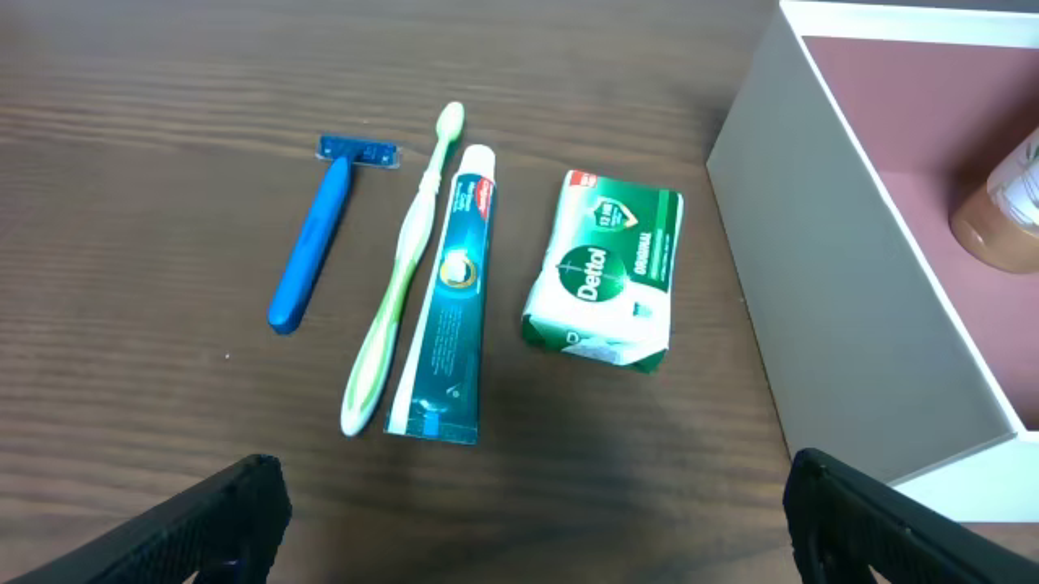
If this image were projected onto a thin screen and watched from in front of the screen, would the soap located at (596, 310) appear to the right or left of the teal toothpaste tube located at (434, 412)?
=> right
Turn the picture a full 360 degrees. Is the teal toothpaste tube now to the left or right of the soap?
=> left
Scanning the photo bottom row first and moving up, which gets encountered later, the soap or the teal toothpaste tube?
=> the soap
